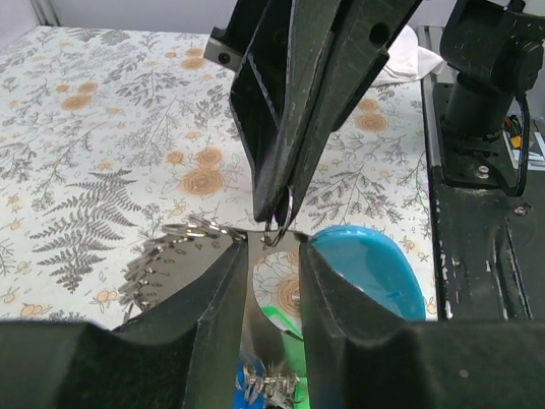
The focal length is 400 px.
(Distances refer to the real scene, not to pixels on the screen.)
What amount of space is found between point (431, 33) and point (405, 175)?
37.8 cm

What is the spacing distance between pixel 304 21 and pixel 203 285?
0.317ft

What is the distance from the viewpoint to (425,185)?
403 mm

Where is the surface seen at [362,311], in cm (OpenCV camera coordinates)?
(1.9, 2.2, 8.3)

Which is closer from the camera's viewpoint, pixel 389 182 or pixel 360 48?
pixel 360 48

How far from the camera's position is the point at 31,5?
775 mm

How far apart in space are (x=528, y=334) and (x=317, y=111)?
4.61 inches

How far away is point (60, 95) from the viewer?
0.567 meters

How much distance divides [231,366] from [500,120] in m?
0.429

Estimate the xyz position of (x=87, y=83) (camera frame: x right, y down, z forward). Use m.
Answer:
(-0.273, -0.179, 0.586)

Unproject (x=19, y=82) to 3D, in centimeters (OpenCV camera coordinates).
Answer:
(-38.4, -18.5, 60.0)

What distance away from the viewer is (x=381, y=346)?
0.042 m

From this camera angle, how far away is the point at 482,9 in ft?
1.140

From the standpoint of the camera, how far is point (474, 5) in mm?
353

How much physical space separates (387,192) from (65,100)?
0.459 metres

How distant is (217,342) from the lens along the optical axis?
7.8 centimetres

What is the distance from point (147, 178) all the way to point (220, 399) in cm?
37.7

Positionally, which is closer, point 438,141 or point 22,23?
point 438,141

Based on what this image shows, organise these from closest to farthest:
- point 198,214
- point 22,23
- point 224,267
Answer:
point 224,267
point 198,214
point 22,23

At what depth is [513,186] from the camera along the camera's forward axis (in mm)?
377

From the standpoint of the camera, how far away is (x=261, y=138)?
16.8 cm

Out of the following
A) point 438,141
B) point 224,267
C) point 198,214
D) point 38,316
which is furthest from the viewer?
point 438,141

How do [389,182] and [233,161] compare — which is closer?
[389,182]
